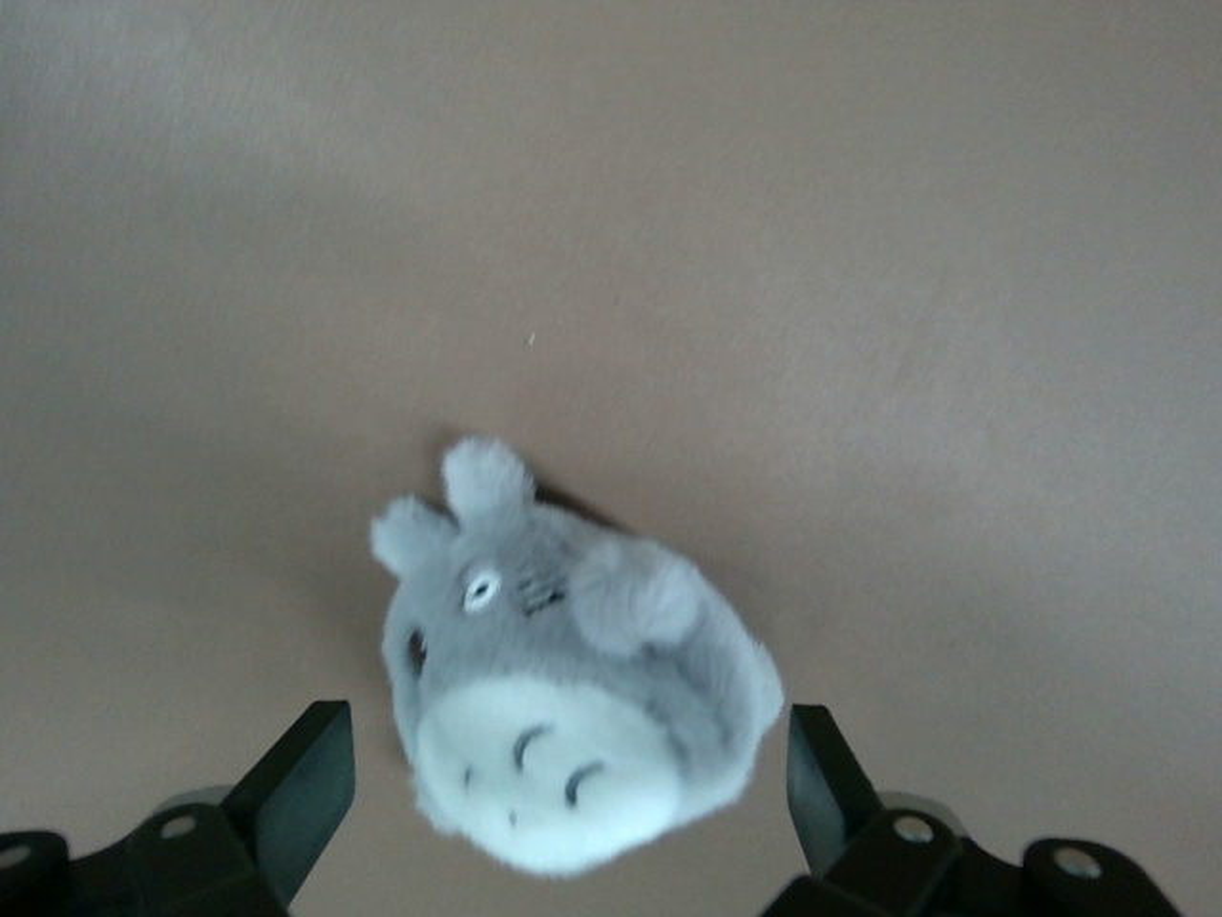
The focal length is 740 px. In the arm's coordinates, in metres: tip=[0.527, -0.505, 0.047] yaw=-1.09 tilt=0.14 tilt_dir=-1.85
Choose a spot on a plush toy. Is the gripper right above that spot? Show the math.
Plush toy: at (587, 702)
Where the gripper would land: (570, 746)
Error right in the picture ~ 0.003 m
Error up in the picture ~ 0.019 m
Picture right, in the arm's axes = (cos(yaw), sin(yaw)) = (cos(-1.09), sin(-1.09)) = (0.462, -0.887)
Picture up, in the arm's axes = (-sin(yaw), cos(yaw)) = (0.887, 0.462)
Move = error right * picture right + error up * picture up = 0.003 * (0.462, -0.887) + 0.019 * (0.887, 0.462) = (0.018, 0.006) m
Target = tip + move = (0.527, -0.505) + (0.018, 0.006) = (0.545, -0.499) m
Distance to move = sqrt(0.018**2 + 0.006**2) = 0.019 m
Lined up (within 0.02 m)? 0.019 < 0.02, so yes
